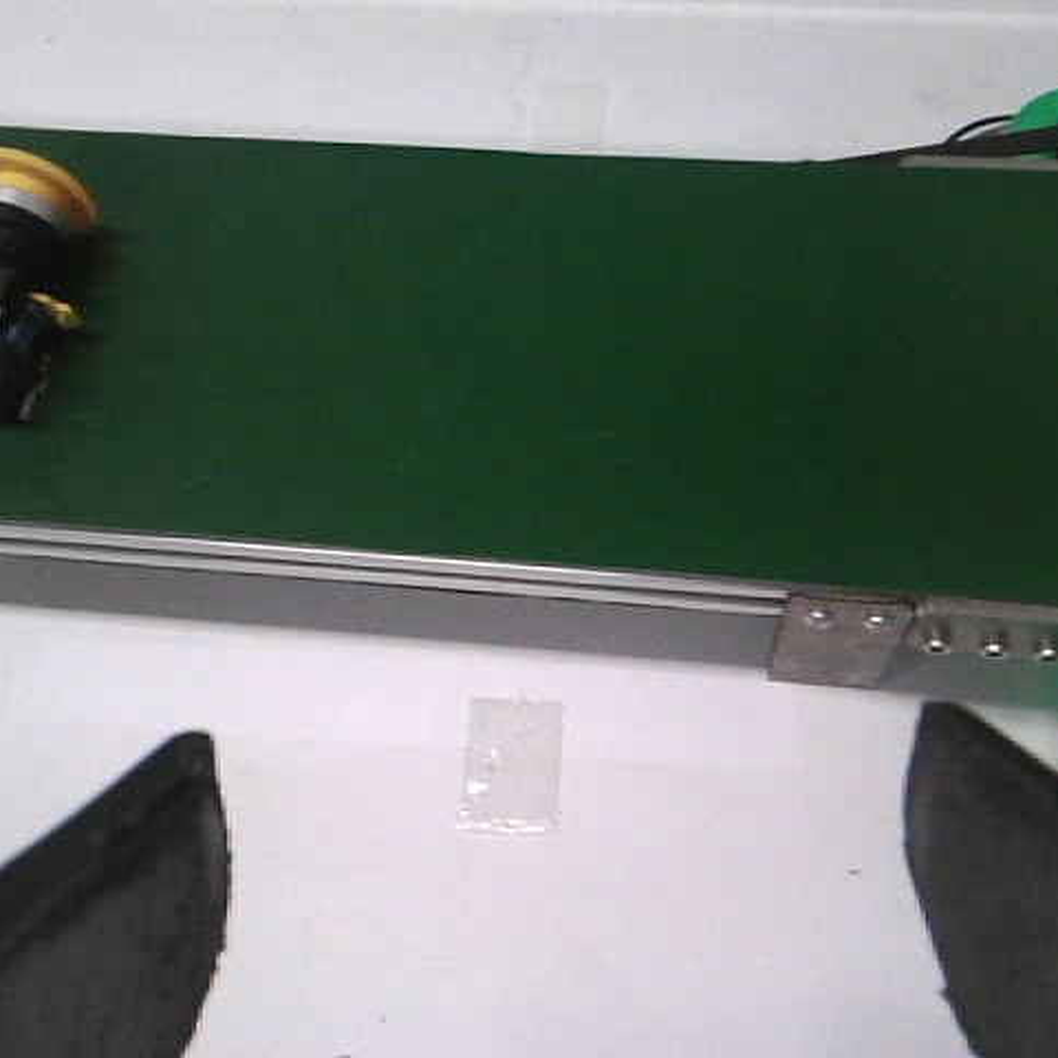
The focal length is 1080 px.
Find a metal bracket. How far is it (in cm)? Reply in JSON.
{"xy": [838, 640], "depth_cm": 30.0}
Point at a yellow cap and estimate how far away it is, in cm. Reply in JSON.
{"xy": [5, 166], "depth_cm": 32.7}
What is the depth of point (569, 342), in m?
0.319
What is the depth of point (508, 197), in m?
0.342
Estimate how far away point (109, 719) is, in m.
0.349
